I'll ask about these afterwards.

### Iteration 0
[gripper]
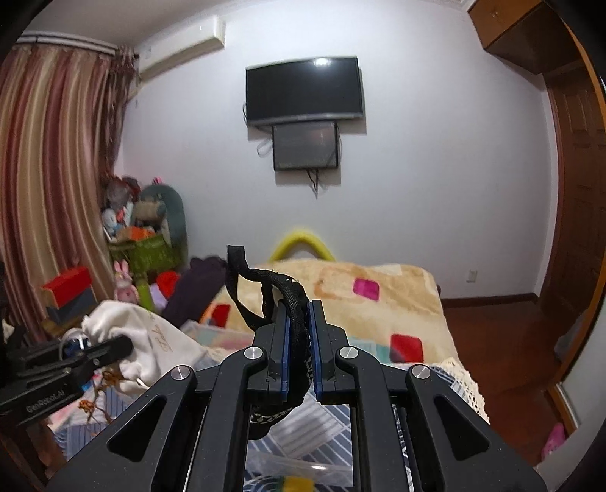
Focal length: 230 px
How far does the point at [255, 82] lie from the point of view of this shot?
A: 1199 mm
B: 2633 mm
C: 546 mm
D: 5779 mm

A

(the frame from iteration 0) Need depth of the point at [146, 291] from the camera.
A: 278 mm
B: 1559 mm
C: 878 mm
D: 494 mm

C


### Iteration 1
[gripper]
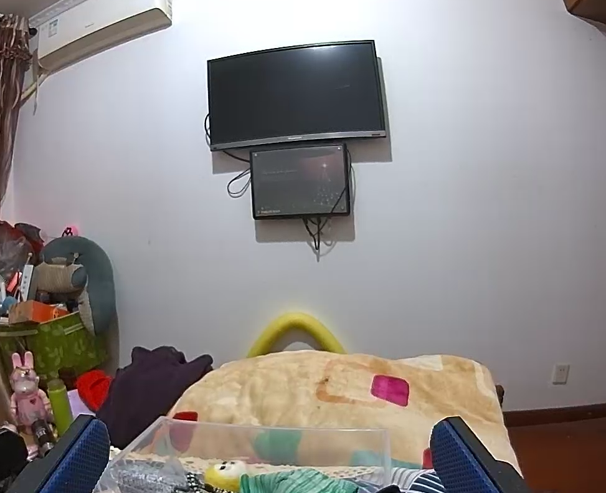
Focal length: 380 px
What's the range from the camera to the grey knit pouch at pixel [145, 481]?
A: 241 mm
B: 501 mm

A

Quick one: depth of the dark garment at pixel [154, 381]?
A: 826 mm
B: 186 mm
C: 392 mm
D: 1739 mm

A

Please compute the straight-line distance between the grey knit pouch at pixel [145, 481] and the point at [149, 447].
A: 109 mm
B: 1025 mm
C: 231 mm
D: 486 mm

A

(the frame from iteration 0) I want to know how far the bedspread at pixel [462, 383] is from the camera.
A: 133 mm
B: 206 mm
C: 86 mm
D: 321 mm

B

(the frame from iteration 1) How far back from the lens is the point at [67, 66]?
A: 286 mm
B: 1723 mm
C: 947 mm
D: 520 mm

B

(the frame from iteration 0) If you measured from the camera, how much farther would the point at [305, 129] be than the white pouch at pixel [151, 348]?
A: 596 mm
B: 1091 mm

B

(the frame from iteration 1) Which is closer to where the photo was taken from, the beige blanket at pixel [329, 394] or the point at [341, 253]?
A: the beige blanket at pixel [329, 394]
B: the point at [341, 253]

A

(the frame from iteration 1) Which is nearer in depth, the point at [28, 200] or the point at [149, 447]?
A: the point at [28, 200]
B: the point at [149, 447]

B

